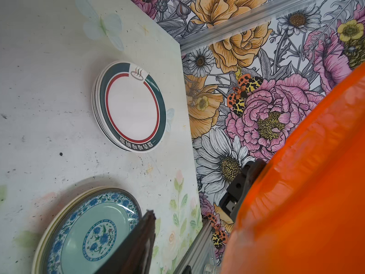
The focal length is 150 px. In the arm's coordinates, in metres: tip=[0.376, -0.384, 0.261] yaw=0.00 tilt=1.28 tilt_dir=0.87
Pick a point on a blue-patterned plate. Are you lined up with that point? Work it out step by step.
Blue-patterned plate: pixel (91, 234)
Spot straight below the gripper: (18, 209)
Offset right in the image: about 0.090 m
Offset up in the image: about -0.041 m
Image right, in the arm's axes = (cos(yaw), sin(yaw)) = (cos(0.00), sin(0.00)) = (1.000, 0.000)
Image up, in the arm's axes = (-sin(yaw), cos(yaw)) = (0.000, 1.000)
Move = offset right * image right + offset up * image up = 0.090 * (1.000, 0.000) + (-0.041) * (0.000, 1.000) = (0.090, -0.041) m
Target = tip + move = (0.376, -0.384) + (0.090, -0.041) = (0.466, -0.425) m
Length of the move = sqrt(0.090^2 + (-0.041)^2) = 0.099 m
Lined up (within 0.02 m)? 0.099 >= 0.02, so no
